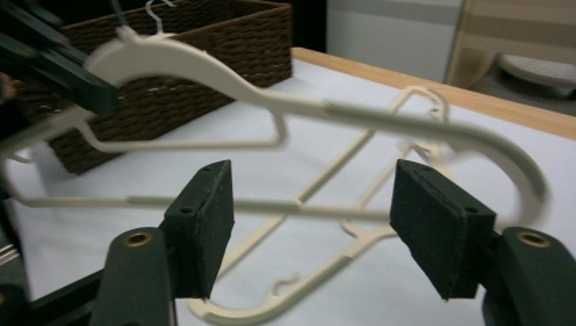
1. Tell me the distance from the viewpoint to the point at <294, 65>. (in cm) A rough figure will do.
57
2. What's the z-distance of the point at <201, 146> from the camera (cm)? A rough figure will do.
38
3. how much further back is the point at <213, 38> compared to the point at <345, 178>
(in cm) A rough figure will do.
9
4. Who's farther from the camera here, the point at <266, 120> or the point at <212, 169>?
point at <266, 120>
5. How far away from the viewer does the point at <419, 101> sit (cm)? A rough figure will do.
42
6. Q: distance between the point at <345, 178> and the point at <266, 120> (cm)? A rough figure will do.
16
